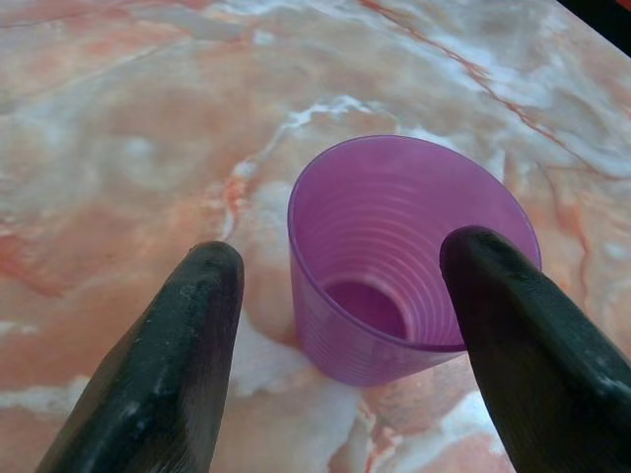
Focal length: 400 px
Who's closer to the camera, the spot at pixel column 422, row 218 or the spot at pixel column 266, row 133?
[A] the spot at pixel column 422, row 218 [B] the spot at pixel column 266, row 133
Answer: [A] the spot at pixel column 422, row 218
Can you tell me whether the spot at pixel column 211, row 198 or the purple cup at column 409, row 251 is closer to the camera?
[A] the purple cup at column 409, row 251 [B] the spot at pixel column 211, row 198
Answer: [A] the purple cup at column 409, row 251
How far into the scene is the spot at pixel column 46, row 94, counting from the camera?
[A] 24.7 cm [B] 17.2 cm [C] 35.5 cm [D] 51.1 cm
Answer: [A] 24.7 cm
distance camera the spot at pixel column 102, row 198
[A] 34.7 cm [B] 20.8 cm
Answer: [B] 20.8 cm
Looking at this photo, what's the depth of the spot at pixel column 512, row 206?
[A] 29.1 cm [B] 12.1 cm [C] 7.8 cm [D] 18.8 cm
Answer: [B] 12.1 cm
Are the camera and the spot at pixel column 225, row 33 separated by more than 70 cm?
[A] Yes [B] No
Answer: [B] No
If you measured straight from the spot at pixel column 102, row 198 to the purple cup at column 409, row 251 with a ruler, what would you get?
[A] 16.1 cm [B] 24.2 cm
Answer: [A] 16.1 cm
